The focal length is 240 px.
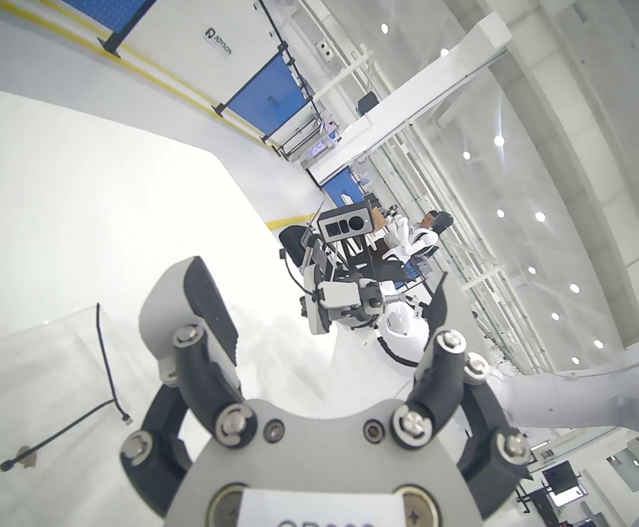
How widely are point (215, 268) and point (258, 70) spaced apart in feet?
10.49

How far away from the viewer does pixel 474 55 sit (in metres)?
3.57

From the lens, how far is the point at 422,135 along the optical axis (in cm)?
514.2

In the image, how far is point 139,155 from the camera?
0.37m

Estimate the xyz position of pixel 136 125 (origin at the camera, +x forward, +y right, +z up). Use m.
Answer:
(1.418, -1.189, 0.865)

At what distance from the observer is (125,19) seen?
142.0 cm

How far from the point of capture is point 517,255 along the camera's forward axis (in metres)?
5.25

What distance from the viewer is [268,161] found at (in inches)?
144.17

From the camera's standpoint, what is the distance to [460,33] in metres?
3.65

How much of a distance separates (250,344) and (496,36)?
5270 millimetres

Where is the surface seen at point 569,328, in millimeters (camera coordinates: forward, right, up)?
(4862, 5347, -1435)

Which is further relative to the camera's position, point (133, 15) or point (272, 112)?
point (272, 112)

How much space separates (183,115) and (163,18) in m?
0.67

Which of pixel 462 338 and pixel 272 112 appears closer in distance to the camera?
pixel 462 338

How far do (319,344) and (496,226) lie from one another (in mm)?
6177

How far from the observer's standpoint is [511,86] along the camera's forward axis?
3.88 m

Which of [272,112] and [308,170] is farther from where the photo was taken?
[308,170]
